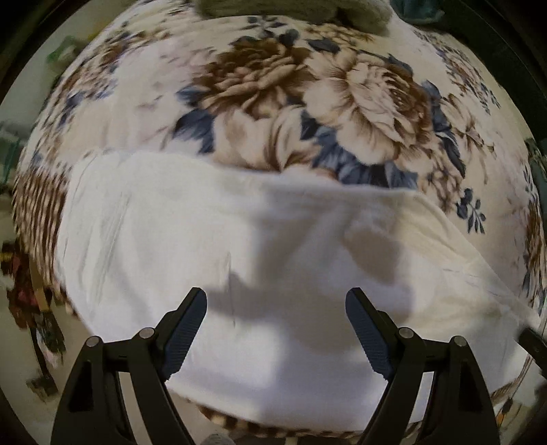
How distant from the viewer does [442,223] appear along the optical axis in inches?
6.83

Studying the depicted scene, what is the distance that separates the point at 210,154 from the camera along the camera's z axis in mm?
184

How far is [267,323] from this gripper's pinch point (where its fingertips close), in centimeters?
5.9

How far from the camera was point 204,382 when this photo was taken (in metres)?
0.161

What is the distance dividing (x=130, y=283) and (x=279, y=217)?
0.537 feet

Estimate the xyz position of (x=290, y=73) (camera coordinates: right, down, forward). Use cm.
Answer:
(1.6, -18.8, 19.0)

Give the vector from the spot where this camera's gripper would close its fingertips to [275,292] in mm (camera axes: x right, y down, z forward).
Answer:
(-1, 16, 41)

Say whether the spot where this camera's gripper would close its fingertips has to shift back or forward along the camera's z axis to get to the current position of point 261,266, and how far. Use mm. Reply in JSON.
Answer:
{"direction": "forward", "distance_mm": 43}

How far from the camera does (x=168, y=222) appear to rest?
0.573ft

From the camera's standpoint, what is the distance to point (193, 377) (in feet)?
0.530

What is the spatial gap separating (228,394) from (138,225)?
0.193 metres

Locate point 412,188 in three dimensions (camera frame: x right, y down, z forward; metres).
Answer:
(0.143, -0.047, 0.181)

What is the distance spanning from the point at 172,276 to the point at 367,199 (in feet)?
0.633

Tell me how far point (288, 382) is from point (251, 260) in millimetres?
124

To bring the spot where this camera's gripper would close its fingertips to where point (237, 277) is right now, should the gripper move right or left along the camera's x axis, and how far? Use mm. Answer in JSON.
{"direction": "left", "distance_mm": 32}

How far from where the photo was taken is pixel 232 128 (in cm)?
18.7

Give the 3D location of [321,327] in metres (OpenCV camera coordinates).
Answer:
(0.040, 0.084, 0.169)

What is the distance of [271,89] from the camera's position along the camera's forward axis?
0.191m

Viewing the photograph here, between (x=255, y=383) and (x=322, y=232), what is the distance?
15.8cm

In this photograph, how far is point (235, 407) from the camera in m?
0.157

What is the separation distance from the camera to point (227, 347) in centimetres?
16.6

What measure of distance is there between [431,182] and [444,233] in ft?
0.196
